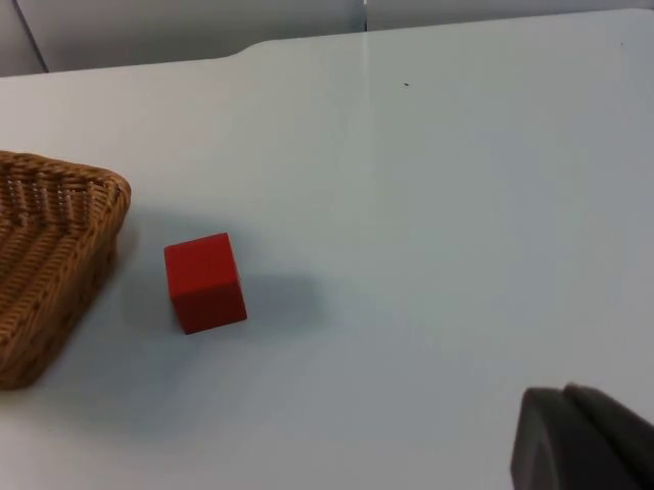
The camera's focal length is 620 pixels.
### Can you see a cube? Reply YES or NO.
YES

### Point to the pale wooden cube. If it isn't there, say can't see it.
can't see it

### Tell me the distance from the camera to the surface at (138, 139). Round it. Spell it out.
sixty-four centimetres

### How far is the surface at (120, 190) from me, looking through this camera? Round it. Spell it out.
forty-nine centimetres

